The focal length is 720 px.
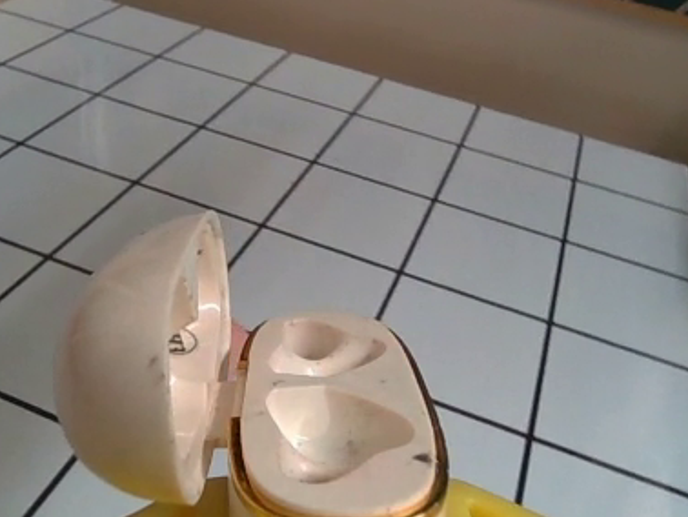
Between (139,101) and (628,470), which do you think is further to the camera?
(139,101)

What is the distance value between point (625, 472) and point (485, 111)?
1.339ft

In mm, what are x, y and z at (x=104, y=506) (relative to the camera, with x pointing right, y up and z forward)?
(-106, -110, 312)

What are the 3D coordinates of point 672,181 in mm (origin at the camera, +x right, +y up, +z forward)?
(288, 68, 643)

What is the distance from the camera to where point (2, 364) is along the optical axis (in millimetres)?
364

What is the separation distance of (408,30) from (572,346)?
0.426 metres

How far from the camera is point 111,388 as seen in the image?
0.064 meters

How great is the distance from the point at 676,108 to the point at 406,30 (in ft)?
0.905

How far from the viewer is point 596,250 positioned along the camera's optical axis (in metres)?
0.536

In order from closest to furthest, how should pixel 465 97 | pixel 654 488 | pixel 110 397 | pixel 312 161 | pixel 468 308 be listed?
pixel 110 397, pixel 654 488, pixel 468 308, pixel 312 161, pixel 465 97

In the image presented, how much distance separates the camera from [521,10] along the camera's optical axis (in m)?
0.708

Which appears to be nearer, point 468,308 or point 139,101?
point 468,308

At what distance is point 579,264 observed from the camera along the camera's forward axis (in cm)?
51.8

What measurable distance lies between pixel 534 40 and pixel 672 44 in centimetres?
12.5

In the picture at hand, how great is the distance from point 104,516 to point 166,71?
45.8 centimetres

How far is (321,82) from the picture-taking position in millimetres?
694

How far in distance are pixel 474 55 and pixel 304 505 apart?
730 mm

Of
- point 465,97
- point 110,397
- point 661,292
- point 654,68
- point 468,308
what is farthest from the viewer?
point 465,97

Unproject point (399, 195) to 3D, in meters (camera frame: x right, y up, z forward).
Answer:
(0.042, 0.048, 0.553)

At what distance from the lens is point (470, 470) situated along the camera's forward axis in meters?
0.361

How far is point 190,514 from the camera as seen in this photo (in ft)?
0.251

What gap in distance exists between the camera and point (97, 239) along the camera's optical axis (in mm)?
455

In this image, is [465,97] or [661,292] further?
[465,97]
